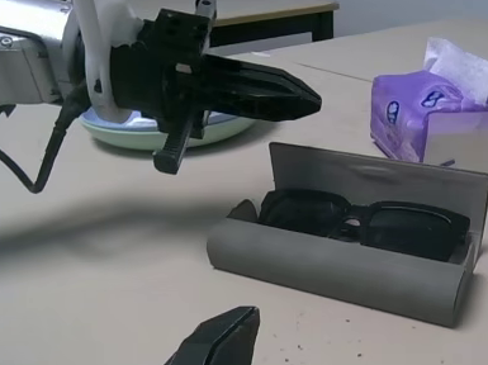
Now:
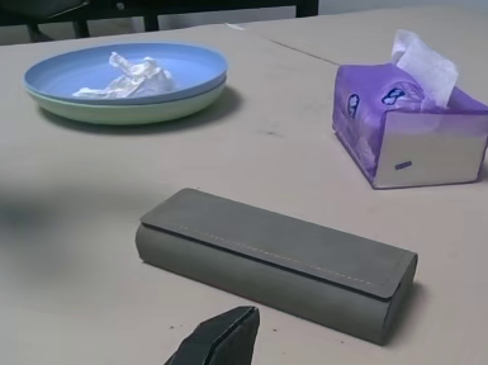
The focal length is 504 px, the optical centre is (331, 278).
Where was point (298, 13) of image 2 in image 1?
[314, 38]
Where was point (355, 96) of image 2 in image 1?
[395, 103]
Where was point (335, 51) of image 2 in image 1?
[359, 68]
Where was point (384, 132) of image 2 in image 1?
[427, 133]
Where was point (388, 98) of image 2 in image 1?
[428, 101]
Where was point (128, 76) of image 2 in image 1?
hidden
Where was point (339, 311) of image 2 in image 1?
[406, 300]
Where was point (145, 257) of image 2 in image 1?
[215, 264]
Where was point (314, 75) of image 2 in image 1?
[345, 91]
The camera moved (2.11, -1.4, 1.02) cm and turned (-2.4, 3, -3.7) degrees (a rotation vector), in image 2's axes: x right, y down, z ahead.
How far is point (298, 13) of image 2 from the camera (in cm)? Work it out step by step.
Same point in image 1: (314, 38)
Lens distortion: small
Corrected for the turn = (314, 38) rotated by (2.4, -3, 3.7) degrees = (303, 9)
Shift in x = 303 − 298 = 5 px, too small to triangulate
Depth by eye ≈ 146.5 cm
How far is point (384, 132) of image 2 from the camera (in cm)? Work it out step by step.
Same point in image 1: (427, 133)
Lens distortion: small
Corrected for the turn = (427, 133) rotated by (2.4, -3, 3.7) degrees = (411, 117)
Shift in x = 411 − 384 = 27 px
Pixels from centre = 411 − 331 = 80 px
Depth = (focal length × move right − pixels from centre × move ahead) ÷ shift = (504 × 2.11 − 80 × 1.02) ÷ 27 = (1063.44 − 81.6) ÷ 27 = 981.84 ÷ 27 = 36.4 cm
